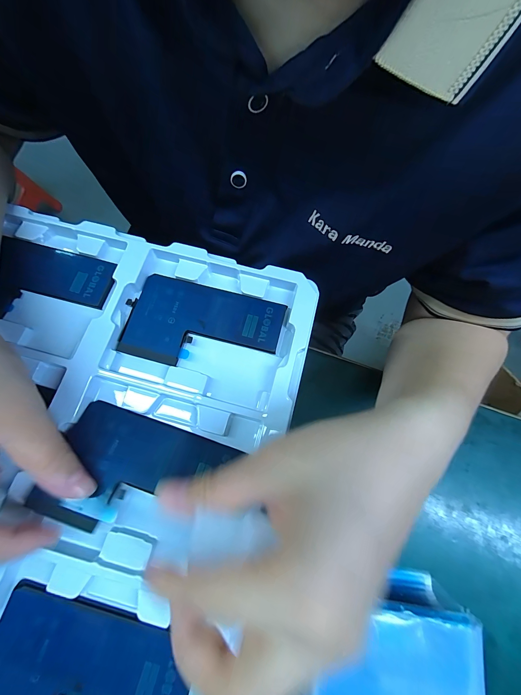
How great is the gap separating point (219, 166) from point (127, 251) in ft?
0.30

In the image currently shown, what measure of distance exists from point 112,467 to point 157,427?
3.2 cm

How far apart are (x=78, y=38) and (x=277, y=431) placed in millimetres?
261

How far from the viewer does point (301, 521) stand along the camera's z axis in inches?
3.96

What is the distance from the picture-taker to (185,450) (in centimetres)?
17.4

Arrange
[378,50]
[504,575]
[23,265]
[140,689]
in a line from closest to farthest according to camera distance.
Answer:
1. [378,50]
2. [140,689]
3. [23,265]
4. [504,575]

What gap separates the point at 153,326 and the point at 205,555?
143 millimetres

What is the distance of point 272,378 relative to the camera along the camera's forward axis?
0.20 meters

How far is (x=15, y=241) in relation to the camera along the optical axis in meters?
0.21

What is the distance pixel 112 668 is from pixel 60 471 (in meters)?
0.11

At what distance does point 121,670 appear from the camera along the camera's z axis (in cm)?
14.4

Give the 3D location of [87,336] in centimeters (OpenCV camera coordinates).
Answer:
(-12.0, -0.8, 19.0)

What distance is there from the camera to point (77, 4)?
0.15 metres

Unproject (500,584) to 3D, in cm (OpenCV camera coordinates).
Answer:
(21.6, 21.3, 24.7)

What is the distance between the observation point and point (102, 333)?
19.1 centimetres

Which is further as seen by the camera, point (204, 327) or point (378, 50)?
point (204, 327)

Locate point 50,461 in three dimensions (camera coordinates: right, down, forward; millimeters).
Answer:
(-107, 58, 140)

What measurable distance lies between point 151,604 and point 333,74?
27.5cm

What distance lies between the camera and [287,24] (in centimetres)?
13.5

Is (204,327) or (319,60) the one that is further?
(204,327)

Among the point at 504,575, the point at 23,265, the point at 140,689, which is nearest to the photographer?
the point at 140,689

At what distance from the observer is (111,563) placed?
6.15 inches

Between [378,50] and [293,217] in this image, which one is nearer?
[378,50]
